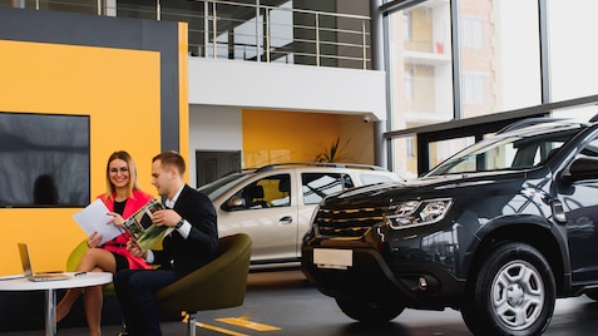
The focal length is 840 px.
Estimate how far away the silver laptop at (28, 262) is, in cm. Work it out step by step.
Opposite edges: (17, 244), (64, 279)
True size ≈ 33.0 cm
Size in pixels = sqrt((64 - 17)^2 + (279 - 244)^2) = 59 px
Depth = focal length * true size / size in pixels = 840 * 33.0 / 59 = 469.8 cm
